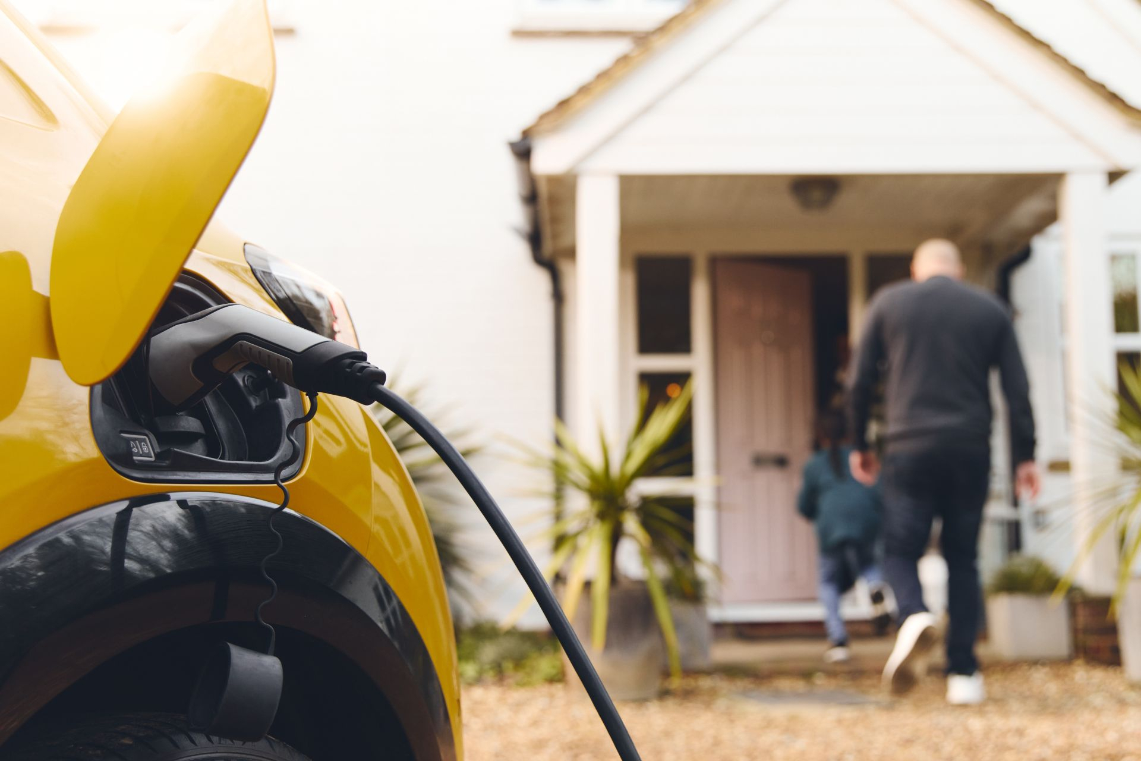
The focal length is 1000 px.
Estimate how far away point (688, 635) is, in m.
5.21
